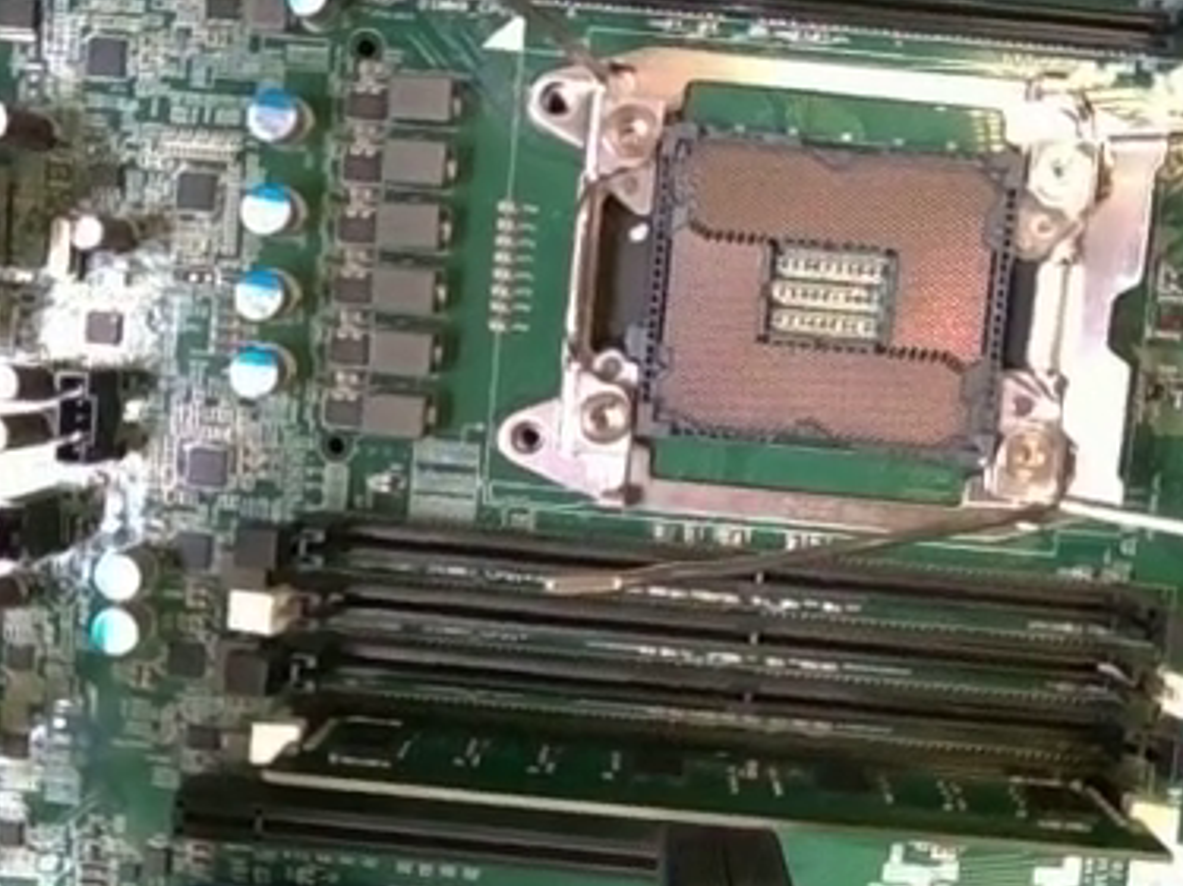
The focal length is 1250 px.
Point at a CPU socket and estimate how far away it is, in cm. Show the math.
Position in the image: (837, 282)
Opposite edges: (652, 278), (1000, 310)
Span in the image = sqrt((1000 - 652)^2 + (310 - 278)^2) = 349 px
Physical span ≈ 5.8 cm
Distance = focal length * physical span / span in the image = 1250 * 5.8 / 349 = 20.8 cm
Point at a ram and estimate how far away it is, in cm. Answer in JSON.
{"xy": [711, 764], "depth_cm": 20.2}
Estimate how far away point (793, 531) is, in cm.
20.8
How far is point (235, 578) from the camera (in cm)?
20.9
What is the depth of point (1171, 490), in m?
0.208
